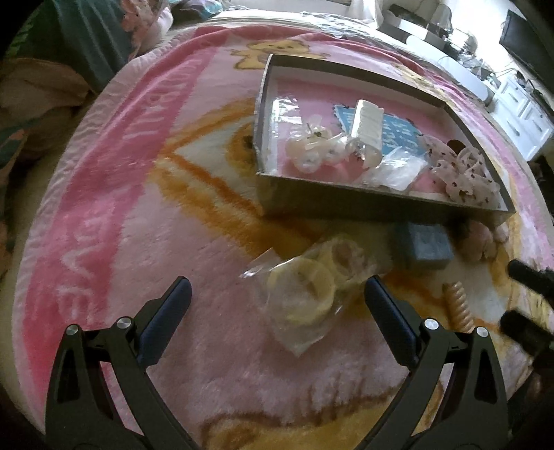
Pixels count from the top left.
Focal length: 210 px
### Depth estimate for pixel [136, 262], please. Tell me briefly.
The depth of pixel [136, 262] is 117 millimetres.

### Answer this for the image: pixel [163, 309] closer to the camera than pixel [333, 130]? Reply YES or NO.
YES.

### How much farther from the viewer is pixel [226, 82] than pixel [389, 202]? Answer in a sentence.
Along the optical axis, pixel [226, 82] lies beyond pixel [389, 202] by 121 millimetres.

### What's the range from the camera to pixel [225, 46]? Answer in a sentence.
The distance between the camera and pixel [225, 46] comes out to 334 millimetres.

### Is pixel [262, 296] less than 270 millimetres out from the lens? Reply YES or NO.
YES.

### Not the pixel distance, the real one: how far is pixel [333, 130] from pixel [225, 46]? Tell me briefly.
The 3D distance between pixel [333, 130] and pixel [225, 46] comes to 359 millimetres.

